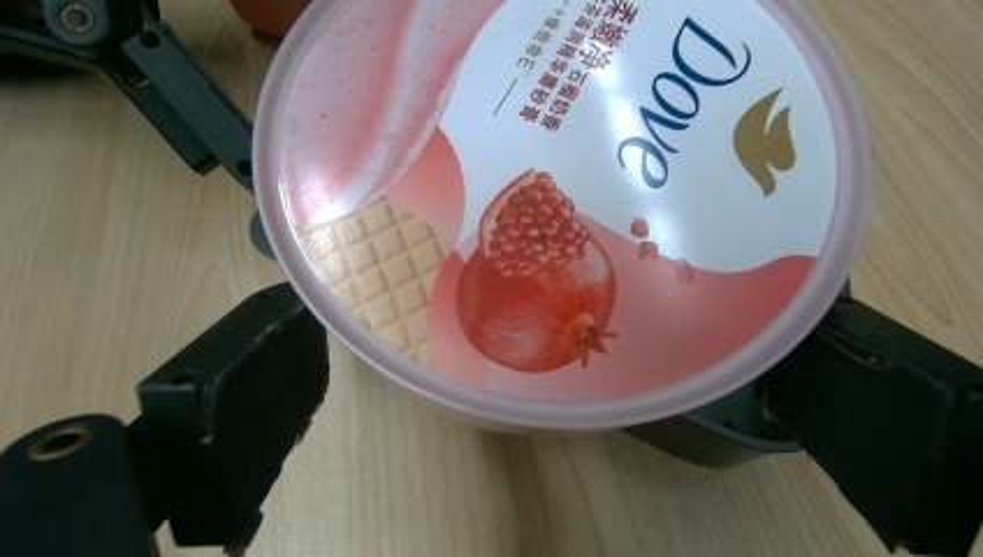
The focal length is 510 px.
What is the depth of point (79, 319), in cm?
19.6
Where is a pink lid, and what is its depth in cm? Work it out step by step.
Location: (564, 172)
Edge pixels: (263, 215), (865, 215)
Size in pixels = 865 − 263 = 602 px
Real size ≈ 8.4 cm
Depth = focal length × real size / size in pixels = 510 × 8.4 / 602 = 7.1 cm
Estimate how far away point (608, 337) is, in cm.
6.1
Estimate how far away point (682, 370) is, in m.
0.060
